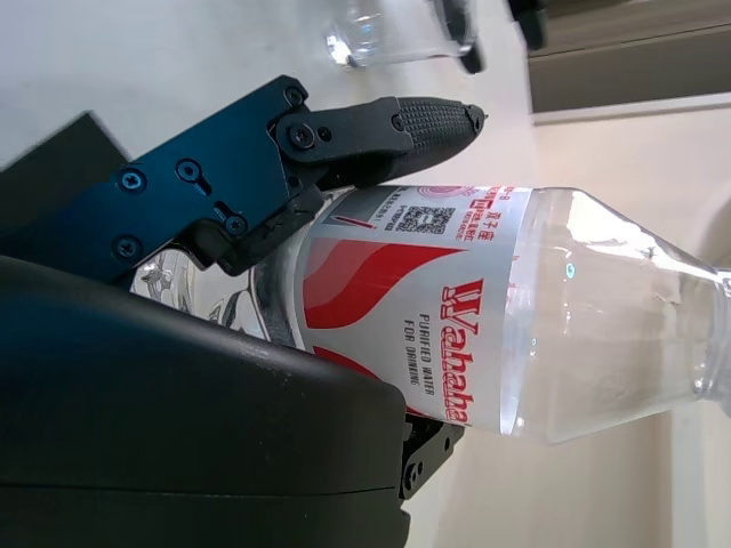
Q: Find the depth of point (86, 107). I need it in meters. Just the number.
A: 0.181
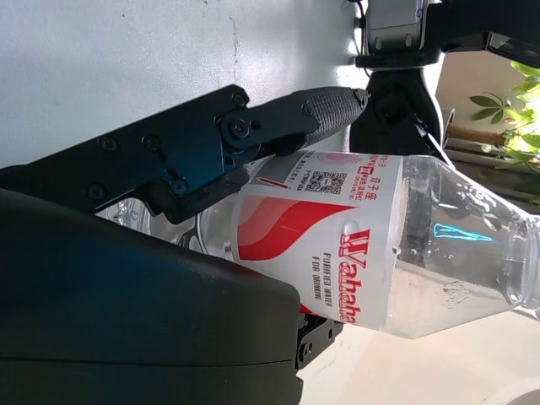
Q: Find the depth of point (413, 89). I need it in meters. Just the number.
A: 0.265
